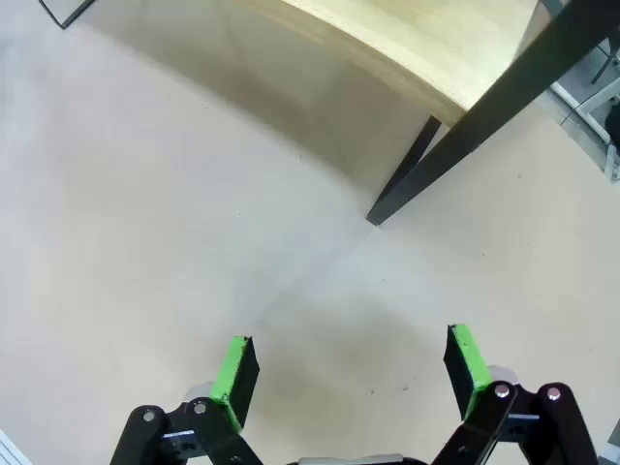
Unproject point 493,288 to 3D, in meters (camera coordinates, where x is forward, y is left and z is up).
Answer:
(0.259, -0.151, -0.041)

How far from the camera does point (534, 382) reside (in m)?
0.249

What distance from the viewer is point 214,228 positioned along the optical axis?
0.837 ft

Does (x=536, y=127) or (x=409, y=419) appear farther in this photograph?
(x=536, y=127)

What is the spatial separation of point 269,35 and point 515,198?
267 mm

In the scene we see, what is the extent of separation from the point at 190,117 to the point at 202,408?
24.1 cm

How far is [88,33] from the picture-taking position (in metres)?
0.275

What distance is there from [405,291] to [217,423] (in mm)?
197

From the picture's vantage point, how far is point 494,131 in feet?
0.320

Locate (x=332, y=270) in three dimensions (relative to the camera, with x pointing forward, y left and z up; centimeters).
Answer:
(25.5, -1.6, -2.3)

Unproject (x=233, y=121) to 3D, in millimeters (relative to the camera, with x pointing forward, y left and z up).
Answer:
(268, 63, 95)

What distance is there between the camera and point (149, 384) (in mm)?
235

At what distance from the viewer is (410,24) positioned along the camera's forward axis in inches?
4.31

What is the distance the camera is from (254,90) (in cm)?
27.3

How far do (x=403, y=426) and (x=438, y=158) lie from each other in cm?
21.2

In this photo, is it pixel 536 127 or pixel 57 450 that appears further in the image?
pixel 536 127

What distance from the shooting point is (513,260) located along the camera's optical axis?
10.37 inches

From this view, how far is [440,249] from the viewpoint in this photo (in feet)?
0.858

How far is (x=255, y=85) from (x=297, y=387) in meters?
0.244

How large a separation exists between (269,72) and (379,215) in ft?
0.514
